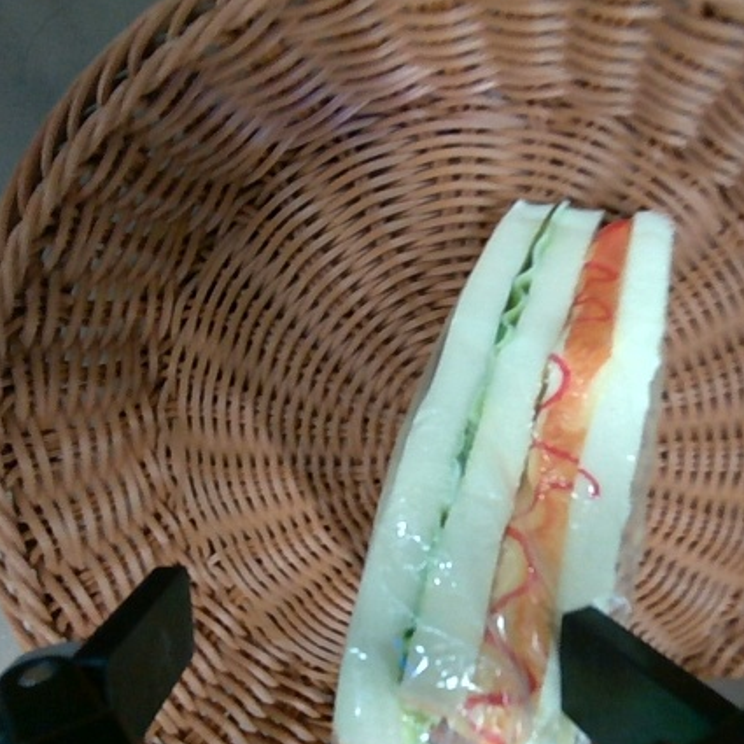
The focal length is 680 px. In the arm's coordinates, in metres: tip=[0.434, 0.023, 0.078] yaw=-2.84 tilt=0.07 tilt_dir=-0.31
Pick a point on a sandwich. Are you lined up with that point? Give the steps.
Sandwich: pixel (505, 496)
Going straight down, the gripper lands at: (399, 599)
Offset right in the image: about 0.026 m
Offset up in the image: about 0.032 m
Image right, in the arm's axes = (cos(yaw), sin(yaw)) = (cos(-2.84), sin(-2.84)) = (-0.955, -0.297)
Image up, in the arm's axes = (-sin(yaw), cos(yaw)) = (0.297, -0.955)
Move = offset right * image right + offset up * image up = 0.026 * (-0.955, -0.297) + 0.032 * (0.297, -0.955) = (-0.015, -0.038) m
New position = tip + move = (0.434, 0.023) + (-0.015, -0.038) = (0.419, -0.015) m
Distance to move = sqrt((-0.015)^2 + (-0.038)^2) = 0.041 m
Lined up (within 0.02 m)? 0.041 >= 0.02, so no
